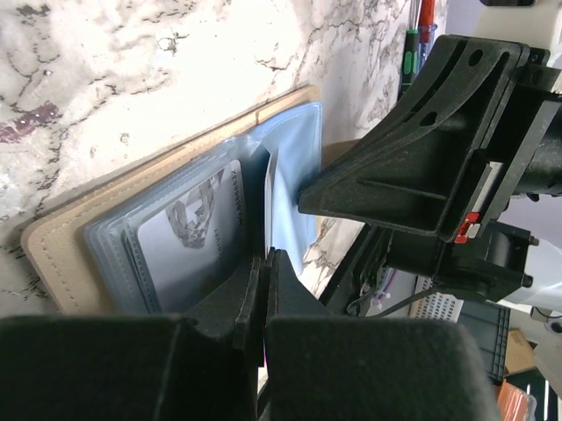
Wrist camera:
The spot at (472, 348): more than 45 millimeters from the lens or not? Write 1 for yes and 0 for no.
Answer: 0
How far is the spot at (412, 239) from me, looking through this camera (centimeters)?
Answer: 40.9 centimeters
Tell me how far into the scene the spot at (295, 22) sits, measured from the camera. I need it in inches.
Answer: 6.7 inches
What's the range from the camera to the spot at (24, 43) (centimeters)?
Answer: 7.8 centimeters
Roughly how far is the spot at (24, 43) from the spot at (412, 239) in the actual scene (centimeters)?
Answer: 39.9 centimeters
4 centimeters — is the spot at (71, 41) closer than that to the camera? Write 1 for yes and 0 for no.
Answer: 0
